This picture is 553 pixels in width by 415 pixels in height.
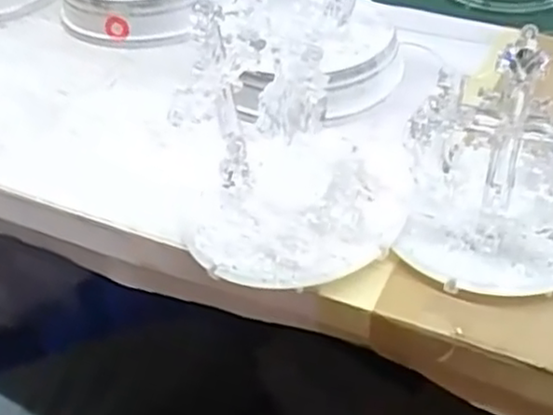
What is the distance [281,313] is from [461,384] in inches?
4.16

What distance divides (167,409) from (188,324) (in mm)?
106

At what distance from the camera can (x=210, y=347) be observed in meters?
0.895

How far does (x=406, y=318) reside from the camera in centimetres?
36.6

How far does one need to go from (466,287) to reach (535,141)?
0.274 ft

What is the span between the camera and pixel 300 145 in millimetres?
440

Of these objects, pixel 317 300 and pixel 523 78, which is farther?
pixel 317 300

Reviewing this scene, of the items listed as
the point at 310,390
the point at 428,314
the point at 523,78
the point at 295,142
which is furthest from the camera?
the point at 310,390

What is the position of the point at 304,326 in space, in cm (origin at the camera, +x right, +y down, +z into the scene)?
(1.6, 6.8, 40.4)

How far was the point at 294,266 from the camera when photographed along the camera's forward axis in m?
0.383

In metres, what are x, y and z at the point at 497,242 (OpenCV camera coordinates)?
(0.120, 0.019, 0.380)

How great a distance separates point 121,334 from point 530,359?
2.091ft

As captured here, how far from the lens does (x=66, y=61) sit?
60.2 cm

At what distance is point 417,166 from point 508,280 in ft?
0.261

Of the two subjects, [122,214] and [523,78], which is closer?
[523,78]

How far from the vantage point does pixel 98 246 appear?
443mm

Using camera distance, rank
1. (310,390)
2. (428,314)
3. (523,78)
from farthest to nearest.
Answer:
(310,390) → (428,314) → (523,78)

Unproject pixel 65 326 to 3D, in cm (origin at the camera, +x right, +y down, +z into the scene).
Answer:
(-25.4, 14.5, 88.8)

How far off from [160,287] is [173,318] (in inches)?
18.89

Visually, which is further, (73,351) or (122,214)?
(73,351)

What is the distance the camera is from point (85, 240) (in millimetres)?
446

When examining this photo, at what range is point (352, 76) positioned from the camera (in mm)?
492

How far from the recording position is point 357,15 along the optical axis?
0.552 meters
